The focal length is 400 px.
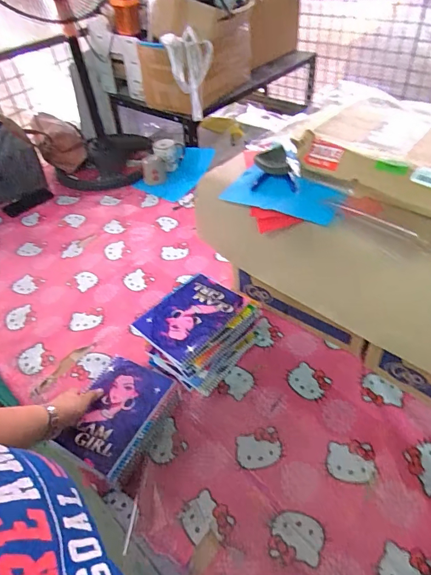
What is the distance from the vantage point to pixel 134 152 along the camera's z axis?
1527mm

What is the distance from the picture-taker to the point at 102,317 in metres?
0.962

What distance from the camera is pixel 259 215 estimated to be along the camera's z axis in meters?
0.706

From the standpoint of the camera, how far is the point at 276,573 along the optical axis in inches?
22.75

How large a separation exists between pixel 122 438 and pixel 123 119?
4.729 ft

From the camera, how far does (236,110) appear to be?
6.573 feet

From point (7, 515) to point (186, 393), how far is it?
0.539m

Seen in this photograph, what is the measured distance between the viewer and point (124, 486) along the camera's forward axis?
0.666 metres

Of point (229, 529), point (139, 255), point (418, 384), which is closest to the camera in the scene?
point (229, 529)

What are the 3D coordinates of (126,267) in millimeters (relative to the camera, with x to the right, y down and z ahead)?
(-246, -55, 1091)

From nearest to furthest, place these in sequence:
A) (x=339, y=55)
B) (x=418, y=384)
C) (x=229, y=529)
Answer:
(x=229, y=529) < (x=418, y=384) < (x=339, y=55)

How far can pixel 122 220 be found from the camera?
4.153 ft

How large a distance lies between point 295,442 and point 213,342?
0.233 meters

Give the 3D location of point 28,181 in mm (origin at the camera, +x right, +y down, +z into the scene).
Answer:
(-631, -357, 1337)

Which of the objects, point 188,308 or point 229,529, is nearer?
point 229,529

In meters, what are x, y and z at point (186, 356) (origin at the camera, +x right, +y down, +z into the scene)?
(-0.055, 0.128, 0.736)

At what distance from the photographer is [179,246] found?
1.149m

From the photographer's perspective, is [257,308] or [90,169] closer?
[257,308]

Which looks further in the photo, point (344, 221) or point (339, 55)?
point (339, 55)

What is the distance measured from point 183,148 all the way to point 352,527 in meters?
1.262

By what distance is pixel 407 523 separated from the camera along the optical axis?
1.998 ft

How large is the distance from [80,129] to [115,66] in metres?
0.298

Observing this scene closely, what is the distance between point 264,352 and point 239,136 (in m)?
1.161
